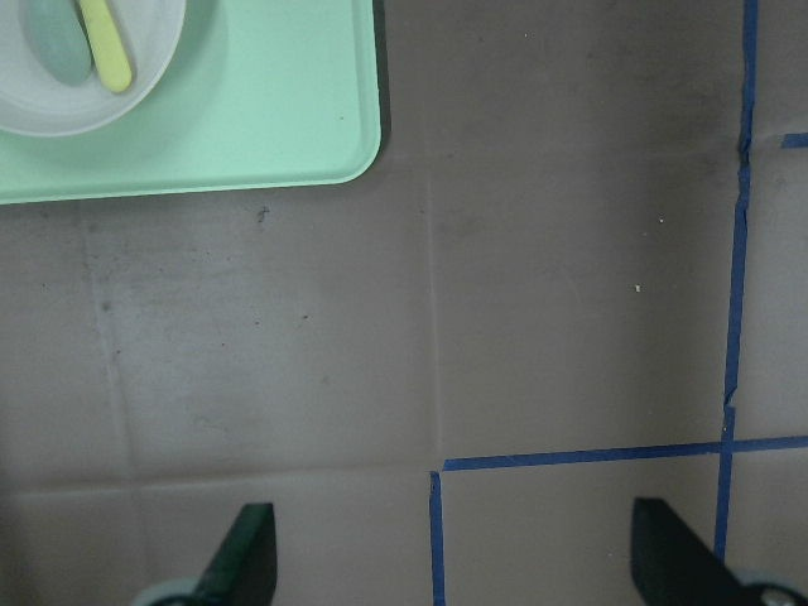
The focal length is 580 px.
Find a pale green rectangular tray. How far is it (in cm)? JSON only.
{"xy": [265, 101], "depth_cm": 41.1}
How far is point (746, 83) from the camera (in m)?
0.418
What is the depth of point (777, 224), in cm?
43.9
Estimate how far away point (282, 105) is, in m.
0.412
